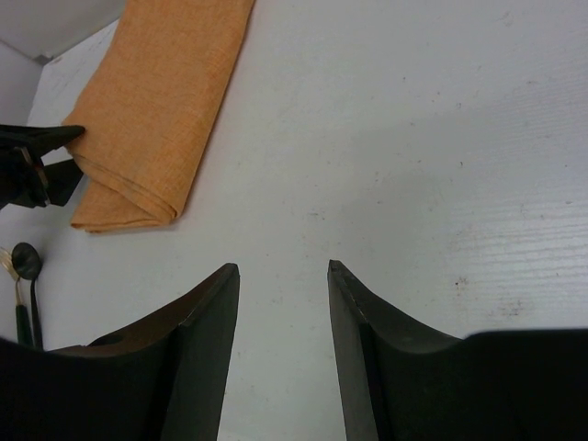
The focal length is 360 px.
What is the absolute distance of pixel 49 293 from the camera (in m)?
0.464

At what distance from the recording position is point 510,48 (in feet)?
0.794

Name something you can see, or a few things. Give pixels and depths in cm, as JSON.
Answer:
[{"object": "spoon", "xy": [26, 262], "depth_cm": 48.1}, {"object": "bare table", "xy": [413, 138], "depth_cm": 26.1}]

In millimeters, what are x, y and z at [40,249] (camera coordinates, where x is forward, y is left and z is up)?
(507, 360, -37)

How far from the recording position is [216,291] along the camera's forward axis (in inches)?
4.24

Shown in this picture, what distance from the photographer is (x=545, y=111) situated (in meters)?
0.221

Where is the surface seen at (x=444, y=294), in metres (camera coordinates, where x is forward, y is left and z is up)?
(0.224, -0.092, -0.044)

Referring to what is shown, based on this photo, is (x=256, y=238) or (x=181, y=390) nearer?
(x=181, y=390)

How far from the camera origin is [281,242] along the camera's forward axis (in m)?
0.297

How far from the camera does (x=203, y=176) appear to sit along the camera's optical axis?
1.201ft

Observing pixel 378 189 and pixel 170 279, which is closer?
pixel 378 189

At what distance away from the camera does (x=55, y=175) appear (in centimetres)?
43.2

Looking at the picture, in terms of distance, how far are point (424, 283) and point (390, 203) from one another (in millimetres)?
60

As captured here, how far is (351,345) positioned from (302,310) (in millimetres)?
195

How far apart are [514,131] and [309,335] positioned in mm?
193

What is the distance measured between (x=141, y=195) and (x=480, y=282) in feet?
1.008

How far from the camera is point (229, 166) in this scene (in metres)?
0.351

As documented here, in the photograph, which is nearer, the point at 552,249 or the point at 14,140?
the point at 552,249
